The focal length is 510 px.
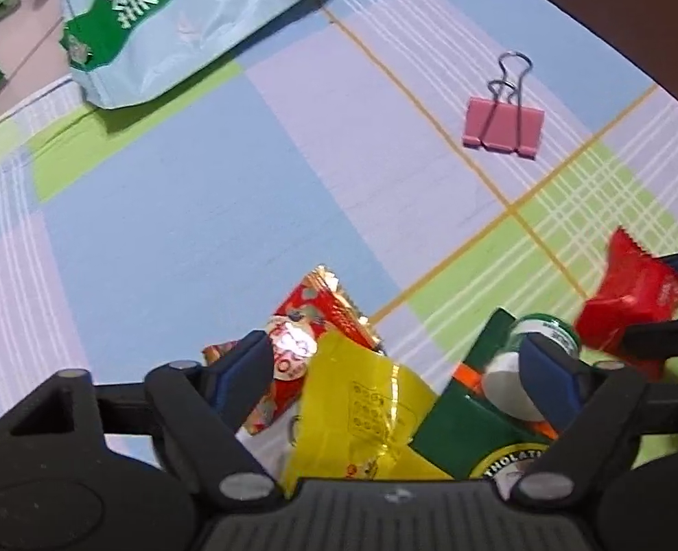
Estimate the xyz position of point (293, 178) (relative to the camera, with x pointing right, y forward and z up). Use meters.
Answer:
(-0.024, 0.256, 0.049)

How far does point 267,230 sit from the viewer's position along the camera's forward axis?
0.246 metres

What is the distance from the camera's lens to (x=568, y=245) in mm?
232

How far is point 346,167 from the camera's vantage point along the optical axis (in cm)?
25.6

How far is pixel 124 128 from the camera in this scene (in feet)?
0.907

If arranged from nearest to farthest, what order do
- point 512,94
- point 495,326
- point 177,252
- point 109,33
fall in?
point 495,326 < point 177,252 < point 512,94 < point 109,33

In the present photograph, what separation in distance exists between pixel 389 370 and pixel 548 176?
0.137 metres

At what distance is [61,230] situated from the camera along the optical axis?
0.254m

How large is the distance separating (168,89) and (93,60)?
0.222ft

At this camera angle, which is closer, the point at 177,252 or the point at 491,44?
the point at 177,252

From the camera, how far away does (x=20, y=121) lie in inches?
11.32

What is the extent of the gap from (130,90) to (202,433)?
25.5 centimetres

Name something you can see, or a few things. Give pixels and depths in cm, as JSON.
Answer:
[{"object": "yellow pouch", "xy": [362, 414], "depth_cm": 17.9}]

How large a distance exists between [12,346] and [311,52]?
0.242 metres

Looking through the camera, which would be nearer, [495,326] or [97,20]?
[495,326]

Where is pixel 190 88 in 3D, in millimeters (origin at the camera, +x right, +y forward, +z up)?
(-91, 284, 109)

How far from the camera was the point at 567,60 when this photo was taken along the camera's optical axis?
0.277 meters

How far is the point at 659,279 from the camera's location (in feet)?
0.641
